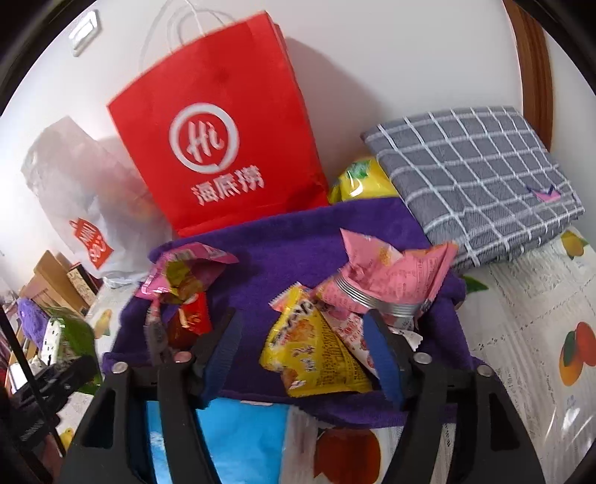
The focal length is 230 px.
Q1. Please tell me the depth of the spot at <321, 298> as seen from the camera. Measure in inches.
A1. 6.5 in

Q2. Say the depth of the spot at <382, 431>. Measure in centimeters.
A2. 11.1 cm

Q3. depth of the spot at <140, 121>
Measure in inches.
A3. 7.4 in

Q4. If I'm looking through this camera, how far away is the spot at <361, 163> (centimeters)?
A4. 28.3 cm

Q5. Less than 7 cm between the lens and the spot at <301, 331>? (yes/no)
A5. no

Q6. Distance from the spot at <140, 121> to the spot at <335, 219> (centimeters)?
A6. 26.6 cm

